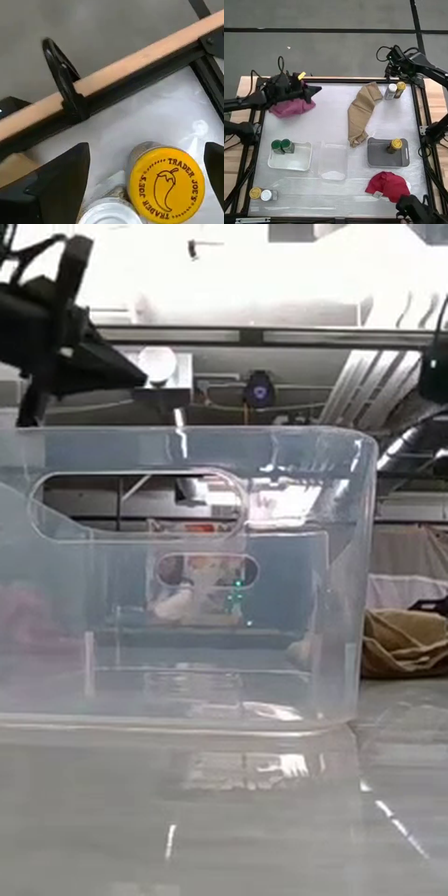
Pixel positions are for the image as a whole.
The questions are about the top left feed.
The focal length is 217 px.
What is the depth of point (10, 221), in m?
0.05
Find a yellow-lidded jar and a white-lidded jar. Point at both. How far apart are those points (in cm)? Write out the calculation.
Yellow-lidded jar: pixel (168, 181), depth ≈ 13.0 cm
White-lidded jar: pixel (104, 219), depth ≈ 13.2 cm
Difference across the image ≈ 4.6 cm
Depth difference = 13.2 - 13.0 = 0.2 cm
Total distance = sqrt(difference across the image^2 + depth difference^2) = sqrt(4.6^2 + 0.2^2) = 4.6 cm
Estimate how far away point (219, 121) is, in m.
0.24
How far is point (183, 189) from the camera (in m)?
0.13
